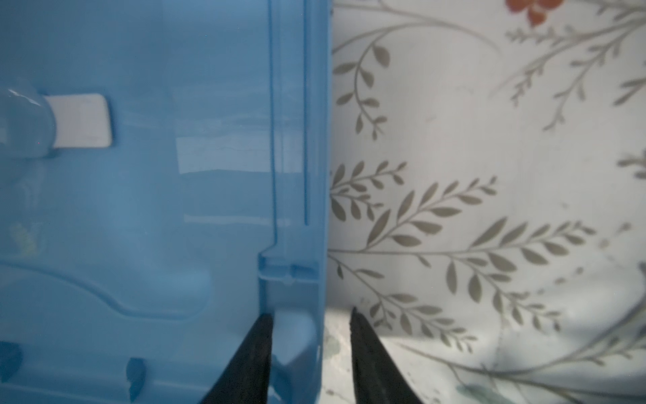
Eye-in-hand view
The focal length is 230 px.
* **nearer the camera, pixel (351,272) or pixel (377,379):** Pixel (377,379)
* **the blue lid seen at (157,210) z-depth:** 0.09 meters
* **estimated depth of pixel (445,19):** 0.07 meters
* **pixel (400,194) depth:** 0.08 meters
